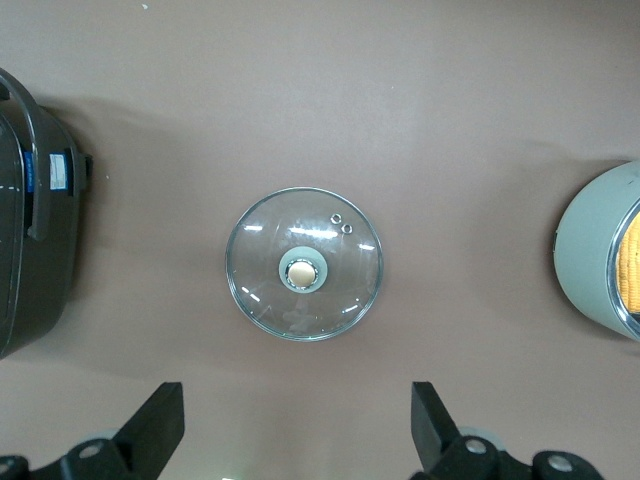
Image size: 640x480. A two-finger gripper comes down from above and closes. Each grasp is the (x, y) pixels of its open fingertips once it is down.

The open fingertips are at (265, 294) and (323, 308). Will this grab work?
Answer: No

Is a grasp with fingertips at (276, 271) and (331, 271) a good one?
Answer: Yes

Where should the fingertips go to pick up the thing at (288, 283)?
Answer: [[274, 261], [333, 277]]

